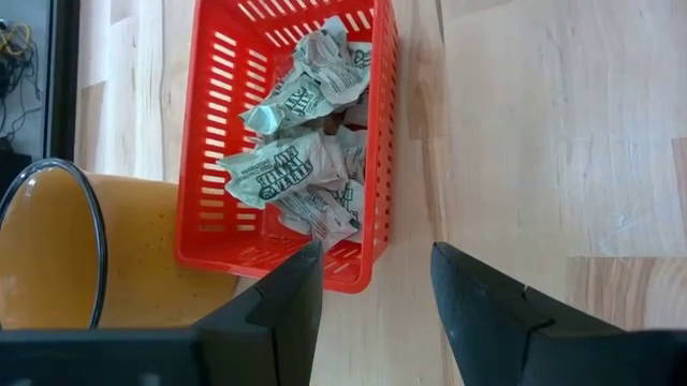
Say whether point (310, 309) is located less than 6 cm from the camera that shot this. No.
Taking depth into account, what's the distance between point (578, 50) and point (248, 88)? Approximately 17.9 cm.
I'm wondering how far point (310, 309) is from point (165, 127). Approximately 25.5 cm.
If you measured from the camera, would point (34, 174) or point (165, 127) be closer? Point (34, 174).
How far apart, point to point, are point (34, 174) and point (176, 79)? Approximately 13.2 cm.
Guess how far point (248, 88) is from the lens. Approximately 21.9 cm.
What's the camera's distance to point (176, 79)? Approximately 28.1 cm.
